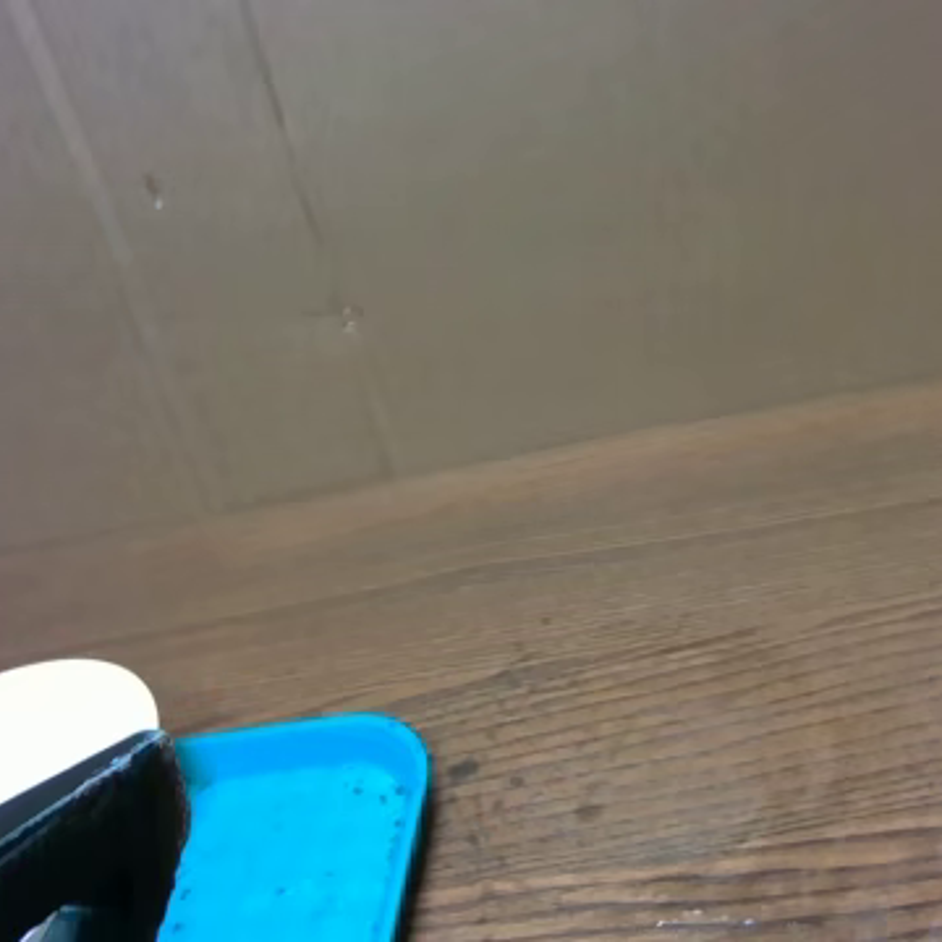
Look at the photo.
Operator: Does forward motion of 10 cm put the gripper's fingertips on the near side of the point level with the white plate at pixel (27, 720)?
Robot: yes
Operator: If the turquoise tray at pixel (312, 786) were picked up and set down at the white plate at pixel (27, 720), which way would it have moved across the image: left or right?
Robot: left
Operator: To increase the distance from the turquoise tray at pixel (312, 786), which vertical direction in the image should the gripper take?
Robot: up
